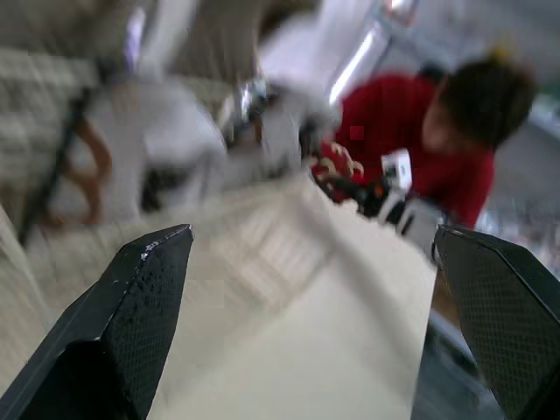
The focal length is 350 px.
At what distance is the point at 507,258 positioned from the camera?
0.071 metres

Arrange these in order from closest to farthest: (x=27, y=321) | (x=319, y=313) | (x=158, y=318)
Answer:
(x=158, y=318), (x=27, y=321), (x=319, y=313)

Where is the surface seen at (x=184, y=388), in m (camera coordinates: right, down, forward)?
(-0.072, 0.130, 0.251)

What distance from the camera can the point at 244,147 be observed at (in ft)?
0.824

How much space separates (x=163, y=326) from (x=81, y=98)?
13.3 centimetres

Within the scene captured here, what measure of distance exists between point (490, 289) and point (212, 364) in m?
0.252

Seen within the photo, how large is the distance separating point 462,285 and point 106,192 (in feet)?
0.517

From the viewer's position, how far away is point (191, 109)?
0.171 m

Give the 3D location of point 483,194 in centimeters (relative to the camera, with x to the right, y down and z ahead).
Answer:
(50.2, -3.9, 85.6)

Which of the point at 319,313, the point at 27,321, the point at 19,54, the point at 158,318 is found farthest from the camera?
the point at 319,313

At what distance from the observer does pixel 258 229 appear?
18.12 inches

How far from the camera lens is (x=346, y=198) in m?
0.455

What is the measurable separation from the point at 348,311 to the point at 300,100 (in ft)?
0.934

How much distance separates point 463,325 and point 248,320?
27.2 centimetres

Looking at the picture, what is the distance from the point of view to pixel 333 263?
1.636ft

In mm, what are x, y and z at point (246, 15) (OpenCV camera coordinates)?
(-24, -131, 229)

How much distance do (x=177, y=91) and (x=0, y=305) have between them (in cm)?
18.8

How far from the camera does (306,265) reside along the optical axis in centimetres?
46.0

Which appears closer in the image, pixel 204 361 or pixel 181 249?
pixel 181 249

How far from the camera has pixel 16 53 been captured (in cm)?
14.1

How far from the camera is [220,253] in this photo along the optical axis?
0.385 m

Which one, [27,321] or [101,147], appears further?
[27,321]

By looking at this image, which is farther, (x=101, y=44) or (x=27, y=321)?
(x=27, y=321)
